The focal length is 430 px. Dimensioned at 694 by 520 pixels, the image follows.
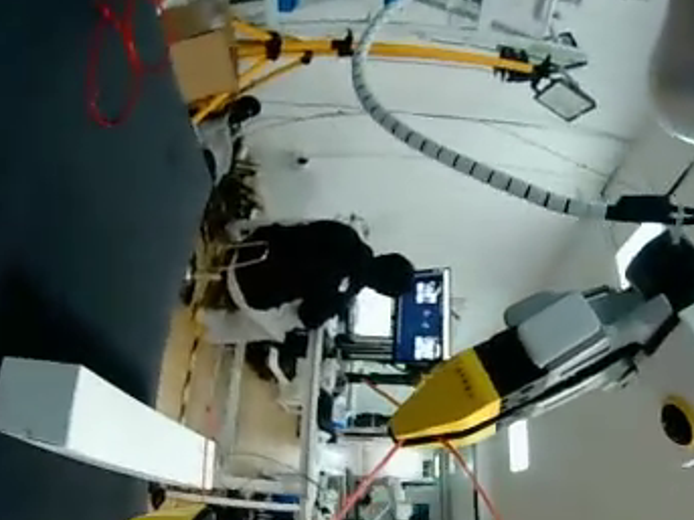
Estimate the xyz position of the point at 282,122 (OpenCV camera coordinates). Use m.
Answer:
(-0.450, -0.887, 2.659)

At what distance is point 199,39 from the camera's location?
1.187 metres

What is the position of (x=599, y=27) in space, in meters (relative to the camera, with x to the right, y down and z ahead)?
(1.209, -1.321, 1.744)

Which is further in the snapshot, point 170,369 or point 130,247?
point 170,369

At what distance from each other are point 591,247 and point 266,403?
3.043 metres

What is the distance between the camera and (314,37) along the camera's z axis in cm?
161.1

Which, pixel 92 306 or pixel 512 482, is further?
pixel 512 482

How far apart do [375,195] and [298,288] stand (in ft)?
5.040

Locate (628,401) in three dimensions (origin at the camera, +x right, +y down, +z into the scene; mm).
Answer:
(1763, 872, 2167)

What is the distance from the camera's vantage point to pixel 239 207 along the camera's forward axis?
279.6cm

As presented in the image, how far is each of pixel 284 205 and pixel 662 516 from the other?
3.381 m

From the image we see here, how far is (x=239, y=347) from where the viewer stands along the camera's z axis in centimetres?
256.4

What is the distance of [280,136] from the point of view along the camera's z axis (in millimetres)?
2764

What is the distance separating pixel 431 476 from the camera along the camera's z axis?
5.507m

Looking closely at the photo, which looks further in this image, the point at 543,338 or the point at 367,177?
the point at 367,177

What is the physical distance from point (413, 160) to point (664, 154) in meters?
1.649

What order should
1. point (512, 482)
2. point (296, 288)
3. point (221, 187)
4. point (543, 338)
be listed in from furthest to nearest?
point (512, 482) > point (221, 187) > point (296, 288) > point (543, 338)

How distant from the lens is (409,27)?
1.517 meters

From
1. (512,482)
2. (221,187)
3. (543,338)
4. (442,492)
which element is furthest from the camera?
(442,492)

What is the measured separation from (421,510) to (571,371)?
6.244 metres

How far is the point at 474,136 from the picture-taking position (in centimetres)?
261.9

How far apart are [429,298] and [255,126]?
63.17 inches

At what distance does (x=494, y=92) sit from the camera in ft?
7.502
